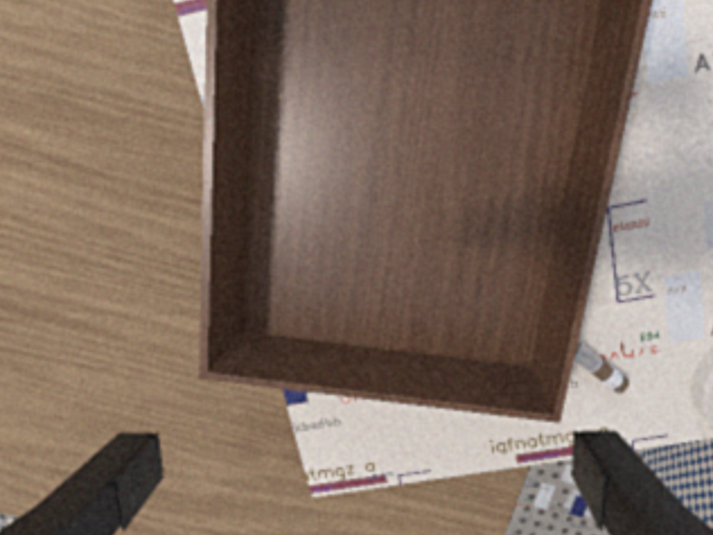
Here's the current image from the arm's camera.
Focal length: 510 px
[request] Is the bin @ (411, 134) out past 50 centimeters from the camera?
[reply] nope
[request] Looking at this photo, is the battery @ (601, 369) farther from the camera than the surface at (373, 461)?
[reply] nope
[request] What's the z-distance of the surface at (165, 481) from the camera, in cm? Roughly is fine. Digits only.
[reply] 46
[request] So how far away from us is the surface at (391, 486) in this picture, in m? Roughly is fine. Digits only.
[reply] 0.44
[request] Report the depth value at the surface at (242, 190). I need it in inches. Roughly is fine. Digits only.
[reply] 15
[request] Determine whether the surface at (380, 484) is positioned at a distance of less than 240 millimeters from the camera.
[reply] nope
